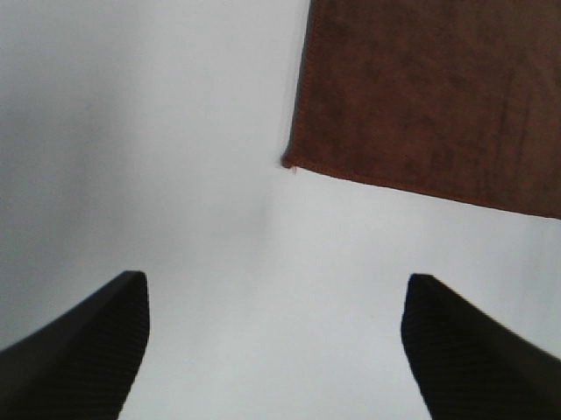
Let me know the depth of the spot at pixel x=216, y=353.
1: 217mm 2: 109mm 3: 431mm
Answer:
1
Say whether the spot at pixel x=17, y=276 is located less than 80mm from the camera that shot this.
1: No 2: Yes
Answer:
1
Measure the straight-line distance from the spot at pixel x=13, y=174 to the spot at pixel x=17, y=276.
1: 20mm 2: 39mm
Answer:
2
Estimate the camera's range to the spot at pixel x=13, y=174.
1: 342mm 2: 237mm 3: 114mm 4: 165mm
Answer:
4
camera to the spot at pixel x=472, y=292 distance pls
1: 647mm 2: 336mm 3: 2397mm 4: 1245mm
Answer:
2
Which of the spot at pixel x=488, y=201 and the spot at pixel x=350, y=172 is at the front, depth-wise?
1: the spot at pixel x=488, y=201 2: the spot at pixel x=350, y=172
Answer:
2
I'm checking: the spot at pixel x=296, y=245 further than 200mm from the camera?
1: Yes 2: No
Answer:
1
Judging from the image, how far is the spot at pixel x=296, y=245 from the spot at pixel x=216, y=353?
1: 118mm 2: 69mm
Answer:
2
